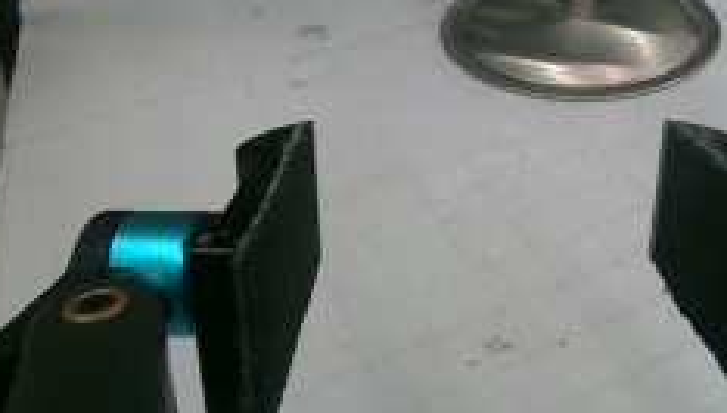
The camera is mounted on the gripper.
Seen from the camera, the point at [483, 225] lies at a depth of 0.258m.
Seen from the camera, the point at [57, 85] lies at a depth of 0.387m.
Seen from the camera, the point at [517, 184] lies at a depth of 0.271m.
